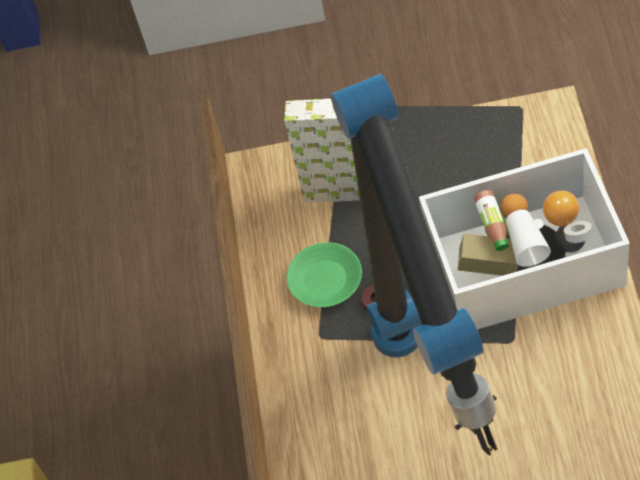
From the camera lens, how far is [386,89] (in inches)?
102.18

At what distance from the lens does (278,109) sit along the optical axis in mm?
4913

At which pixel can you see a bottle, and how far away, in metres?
(491, 219), 3.336 metres

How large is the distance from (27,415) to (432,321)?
2.156m

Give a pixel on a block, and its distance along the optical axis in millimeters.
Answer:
(485, 256), 3341 millimeters

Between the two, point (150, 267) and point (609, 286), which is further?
point (150, 267)

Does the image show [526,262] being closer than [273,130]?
Yes

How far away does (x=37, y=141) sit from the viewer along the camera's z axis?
4971 mm

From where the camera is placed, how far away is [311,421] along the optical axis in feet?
10.853

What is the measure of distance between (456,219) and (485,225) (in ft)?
0.451

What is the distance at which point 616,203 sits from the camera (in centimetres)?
455.6

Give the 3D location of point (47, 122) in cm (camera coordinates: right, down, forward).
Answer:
(-87.6, -37.8, 500.9)

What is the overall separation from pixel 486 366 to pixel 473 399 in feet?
2.189

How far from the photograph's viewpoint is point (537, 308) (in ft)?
11.056

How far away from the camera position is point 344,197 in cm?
359.5

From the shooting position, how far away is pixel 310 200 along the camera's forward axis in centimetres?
361.1

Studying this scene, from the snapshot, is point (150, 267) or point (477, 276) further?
point (150, 267)

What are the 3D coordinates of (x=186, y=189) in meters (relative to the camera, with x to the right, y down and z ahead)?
(-0.410, -0.155, 4.789)

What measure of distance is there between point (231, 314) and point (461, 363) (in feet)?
2.583
